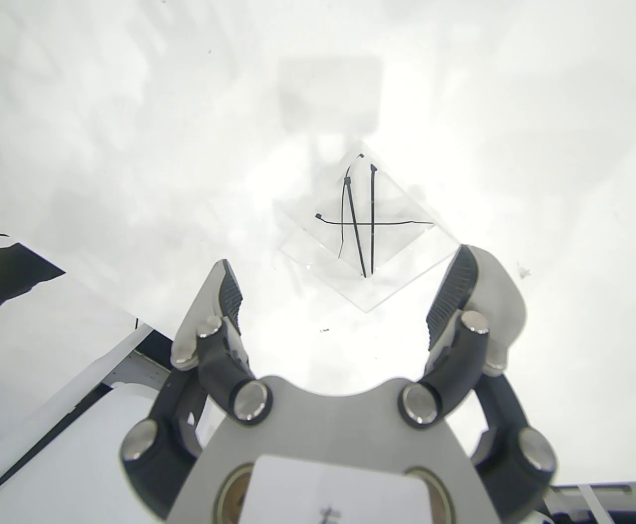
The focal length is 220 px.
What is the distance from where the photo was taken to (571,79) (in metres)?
0.13

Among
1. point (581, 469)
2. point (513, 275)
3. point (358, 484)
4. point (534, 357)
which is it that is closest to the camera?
point (358, 484)

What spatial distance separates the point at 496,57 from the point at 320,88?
104 millimetres

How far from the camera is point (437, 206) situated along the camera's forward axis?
0.567 feet

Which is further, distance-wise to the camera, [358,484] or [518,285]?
[518,285]

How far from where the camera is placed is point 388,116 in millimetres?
148

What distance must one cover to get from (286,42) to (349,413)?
188 millimetres

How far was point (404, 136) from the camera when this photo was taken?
0.15 metres

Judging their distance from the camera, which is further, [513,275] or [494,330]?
[513,275]

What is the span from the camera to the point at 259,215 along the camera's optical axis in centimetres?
19.8

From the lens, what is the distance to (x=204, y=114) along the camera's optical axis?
16.2 centimetres

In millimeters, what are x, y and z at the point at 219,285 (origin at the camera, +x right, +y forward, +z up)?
(-53, 100, -18)

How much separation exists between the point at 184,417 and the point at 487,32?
221 mm

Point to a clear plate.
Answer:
(398, 271)

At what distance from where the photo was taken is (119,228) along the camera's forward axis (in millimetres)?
225

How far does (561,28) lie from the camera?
0.384ft

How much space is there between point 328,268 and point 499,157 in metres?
0.16

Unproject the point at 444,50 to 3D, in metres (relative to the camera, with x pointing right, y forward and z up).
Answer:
(0.062, 0.128, 0.113)
